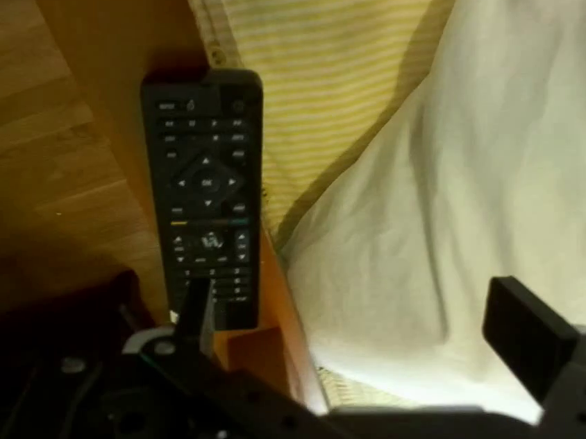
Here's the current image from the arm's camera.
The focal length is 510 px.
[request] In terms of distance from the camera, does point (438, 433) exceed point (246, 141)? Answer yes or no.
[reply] No
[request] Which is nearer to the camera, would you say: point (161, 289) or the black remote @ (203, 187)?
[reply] The black remote @ (203, 187)
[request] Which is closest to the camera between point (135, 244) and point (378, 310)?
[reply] Point (378, 310)
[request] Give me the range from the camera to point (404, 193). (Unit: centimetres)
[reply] About 34.5 centimeters
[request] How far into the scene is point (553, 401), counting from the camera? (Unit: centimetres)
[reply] About 9.2 centimeters
